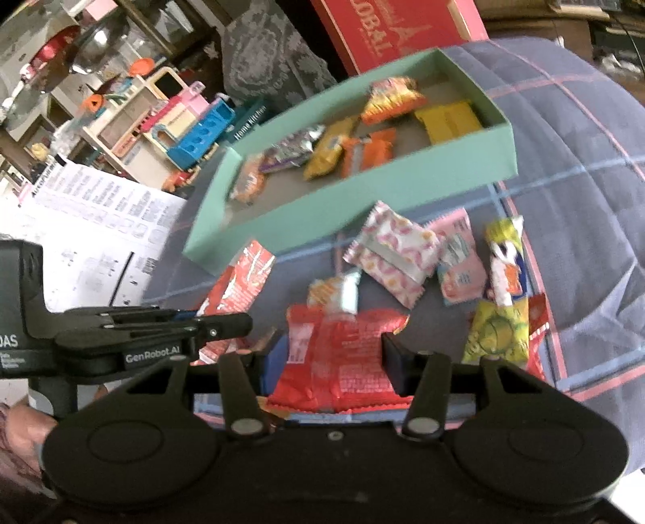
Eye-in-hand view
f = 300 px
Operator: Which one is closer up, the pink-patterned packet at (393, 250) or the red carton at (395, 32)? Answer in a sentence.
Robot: That's the pink-patterned packet.
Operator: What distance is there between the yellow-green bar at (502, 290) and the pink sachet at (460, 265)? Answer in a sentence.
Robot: It's about 5.1 centimeters.
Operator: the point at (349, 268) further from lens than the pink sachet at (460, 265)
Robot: Yep
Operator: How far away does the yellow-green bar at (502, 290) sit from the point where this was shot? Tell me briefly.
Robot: About 16.1 centimeters from the camera.
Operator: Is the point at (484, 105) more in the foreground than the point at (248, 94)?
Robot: Yep
